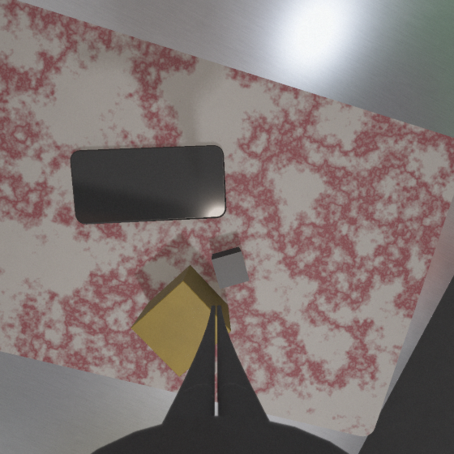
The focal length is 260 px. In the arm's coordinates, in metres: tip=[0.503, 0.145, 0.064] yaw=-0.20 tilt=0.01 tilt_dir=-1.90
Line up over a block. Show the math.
Block: at (180, 319)
Spot straight below the gripper: (216, 267)
Error right in the picture ≈ -0.031 m
Error up in the picture ≈ -0.038 m
Picture right, in the arm's axes = (cos(yaw), sin(yaw)) = (cos(-0.20), sin(-0.20)) = (0.980, -0.199)
Picture up, in the arm's axes = (-sin(yaw), cos(yaw)) = (0.199, 0.980)
Move = error right × picture right + error up × picture up = -0.031 × (0.980, -0.199) + (-0.038) × (0.199, 0.980) = (-0.038, -0.031) m
New position = tip + move = (0.503, 0.145) + (-0.038, -0.031) = (0.465, 0.114) m
Distance to move = √((-0.038)² + (-0.031)²) = 0.049 m
Lined up before moving (within 0.02 m)? 0.049 ≥ 0.02, so no
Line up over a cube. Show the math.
Cube: at (229, 267)
Spot straight below the gripper: (216, 267)
Error right in the picture ≈ 0.012 m
Error up in the picture ≈ -0.001 m
Picture right, in the arm's axes = (cos(yaw), sin(yaw)) = (cos(-0.20), sin(-0.20)) = (0.980, -0.199)
Picture up, in the arm's axes = (-sin(yaw), cos(yaw)) = (0.199, 0.980)
Move = error right × picture right + error up × picture up = 0.012 × (0.980, -0.199) + (-0.001) × (0.199, 0.980) = (0.012, -0.003) m
New position = tip + move = (0.503, 0.145) + (0.012, -0.003) = (0.515, 0.142) m
Distance to move = √(0.012² + (-0.003)²) = 0.012 m
Lined up before moving (within 0.02 m)? 0.012 < 0.02, so yes
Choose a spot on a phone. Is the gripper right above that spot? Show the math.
Phone: at (148, 184)
Spot straight below the gripper: (216, 267)
Error right in the picture ≈ -0.068 m
Error up in the picture ≈ 0.081 m
Picture right, in the arm's axes = (cos(yaw), sin(yaw)) = (cos(-0.20), sin(-0.20)) = (0.980, -0.199)
Picture up, in the arm's axes = (-sin(yaw), cos(yaw)) = (0.199, 0.980)
Move = error right × picture right + error up × picture up = -0.068 × (0.980, -0.199) + 0.081 × (0.199, 0.980) = (-0.051, 0.093) m
New position = tip + move = (0.503, 0.145) + (-0.051, 0.093) = (0.452, 0.238) m
Distance to move = √((-0.051)² + 0.093²) = 0.106 m
Lined up (within 0.02 m)? 0.106 ≥ 0.02, so no
